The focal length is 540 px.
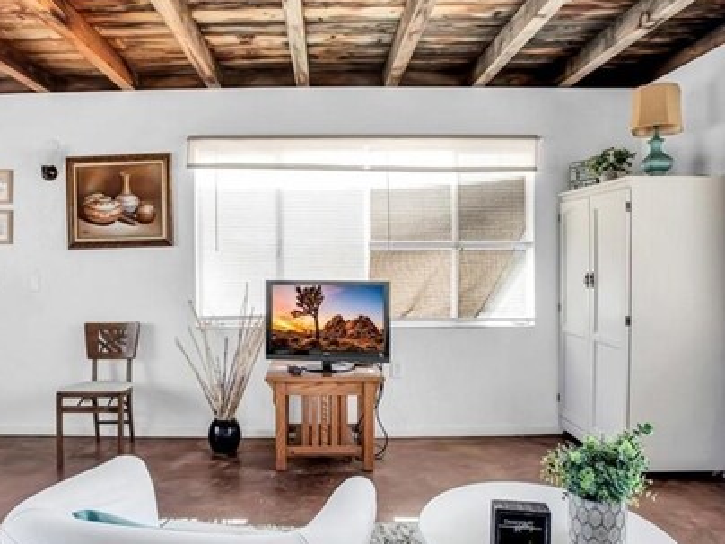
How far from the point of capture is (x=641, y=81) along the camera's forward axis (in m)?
4.07

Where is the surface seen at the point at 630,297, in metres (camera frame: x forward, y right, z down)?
(3.24, 1.48, 0.14)

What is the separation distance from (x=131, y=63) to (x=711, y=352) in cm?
398

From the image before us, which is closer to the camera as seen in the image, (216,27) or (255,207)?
(216,27)

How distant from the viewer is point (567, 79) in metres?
3.86

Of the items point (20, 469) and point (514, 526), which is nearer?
point (514, 526)

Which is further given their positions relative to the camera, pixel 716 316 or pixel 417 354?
pixel 417 354

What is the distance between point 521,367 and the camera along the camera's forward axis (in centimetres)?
398

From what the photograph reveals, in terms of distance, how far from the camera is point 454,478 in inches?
125

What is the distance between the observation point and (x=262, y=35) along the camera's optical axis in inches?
125

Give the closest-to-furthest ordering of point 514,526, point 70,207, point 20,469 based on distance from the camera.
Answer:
point 514,526, point 20,469, point 70,207

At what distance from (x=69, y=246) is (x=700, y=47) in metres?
4.29

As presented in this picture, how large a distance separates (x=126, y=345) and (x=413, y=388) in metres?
2.04

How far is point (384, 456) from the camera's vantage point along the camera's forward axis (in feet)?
11.4

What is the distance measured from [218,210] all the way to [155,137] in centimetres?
70

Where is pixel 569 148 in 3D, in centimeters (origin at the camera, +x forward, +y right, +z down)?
(402, 143, -87)

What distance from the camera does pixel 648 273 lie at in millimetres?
3231

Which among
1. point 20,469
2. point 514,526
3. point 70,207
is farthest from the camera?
point 70,207

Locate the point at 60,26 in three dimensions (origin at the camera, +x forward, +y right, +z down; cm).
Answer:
(254, -153, -124)

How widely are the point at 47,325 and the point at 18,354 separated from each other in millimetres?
296

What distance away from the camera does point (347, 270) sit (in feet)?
12.6

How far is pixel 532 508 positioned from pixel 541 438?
103 inches

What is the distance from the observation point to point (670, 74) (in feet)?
12.3
